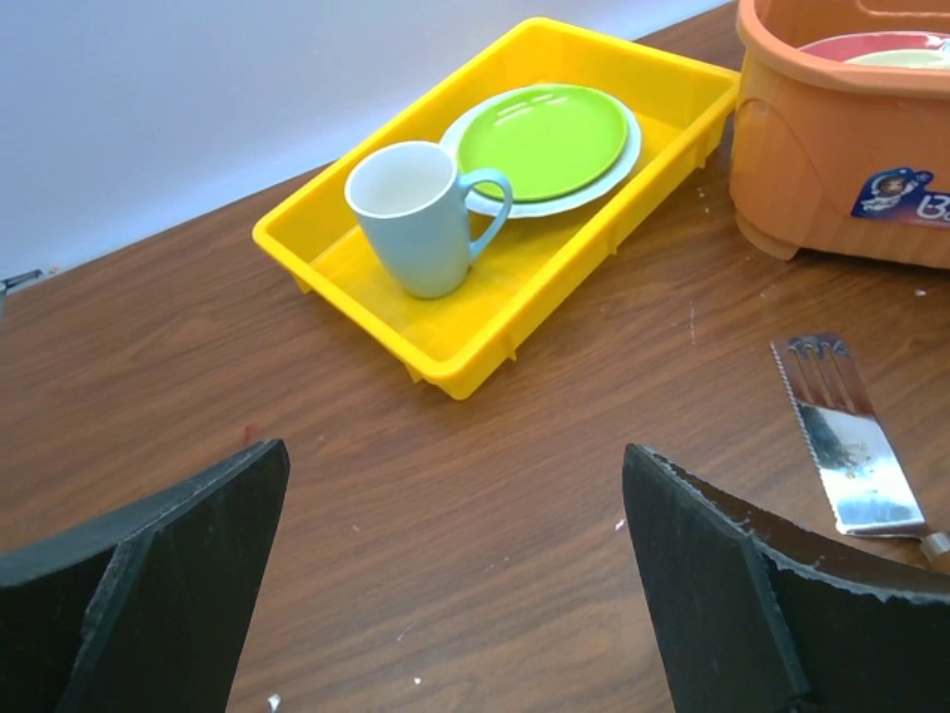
Determine the left-right offset of the slotted spatula from the fingertips.
a) right by 238 millimetres b) left by 238 millimetres
a
The green plate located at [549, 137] sideways from the fingers: how far?
a) left by 69 millimetres b) right by 69 millimetres
b
Relative to where the hand is now, is the white mug located at [407, 192] left or right?
a) left b) right
a
How far does the hand need to go straight ahead to be even with the white mug located at [407, 192]?
a) 304 millimetres b) 157 millimetres
a
